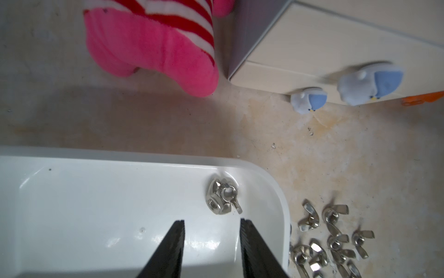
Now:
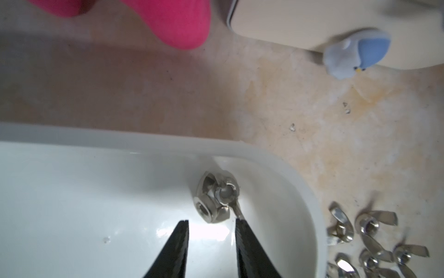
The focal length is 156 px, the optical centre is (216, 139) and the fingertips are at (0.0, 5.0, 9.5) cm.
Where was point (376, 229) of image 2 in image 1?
[337, 219]
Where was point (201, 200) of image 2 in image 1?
[212, 197]
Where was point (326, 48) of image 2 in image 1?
[292, 95]
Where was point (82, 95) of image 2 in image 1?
[129, 126]
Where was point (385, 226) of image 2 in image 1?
[343, 216]
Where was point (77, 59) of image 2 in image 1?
[127, 102]
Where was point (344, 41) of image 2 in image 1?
[301, 93]
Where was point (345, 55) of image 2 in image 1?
[302, 102]
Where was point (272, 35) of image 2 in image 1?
[257, 87]
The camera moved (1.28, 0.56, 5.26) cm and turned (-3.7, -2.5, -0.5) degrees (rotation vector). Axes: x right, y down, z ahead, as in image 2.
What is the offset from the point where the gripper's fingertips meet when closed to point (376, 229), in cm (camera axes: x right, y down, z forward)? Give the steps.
Same point in image 1: (337, 219)
Lens distortion: small
With the camera's turn undone = (337, 219) rotated by (3.7, 2.5, 0.5) degrees = (344, 210)
Shift in x = 344 - 376 = -32 px
Pixels from centre = 344 - 216 = 128 px
Depth = (focal length · move right - pixels from centre · move ahead) / shift = (156 · 1.28 - 128 · 5.26) / (-32) = (199.68 - 673.28) / (-32) = -473.6 / (-32) = 14.8 cm
Right of the camera ≈ 15.4 cm
Down from the camera ≈ 8.0 cm
From the fingertips = (right, down, depth) - fingertips = (15.4, 8.0, 14.8) - (0.0, 5.0, 9.5) = (15.4, 3.0, 5.3) cm
Between the fingers? no
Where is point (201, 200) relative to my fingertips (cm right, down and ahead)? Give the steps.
Same point in image 1: (212, 197)
Lens distortion: small
With the camera's turn undone = (212, 197) rotated by (3.7, 2.5, 0.5) degrees = (218, 186)
Shift in x = 218 - 201 = 17 px
Pixels from centre = 218 - 216 = 2 px
Depth = (focal length · move right - pixels from centre · move ahead) / shift = (156 · 1.28 - 2 · 5.26) / 17 = (199.68 - 10.52) / 17 = 189.16 / 17 = 11.1 cm
Right of the camera ≈ -1.1 cm
Down from the camera ≈ 4.1 cm
From the fingertips = (right, down, depth) - fingertips = (-1.1, 4.1, 11.1) - (0.0, 5.0, 9.5) = (-1.1, -0.9, 1.6) cm
Between the fingers? no
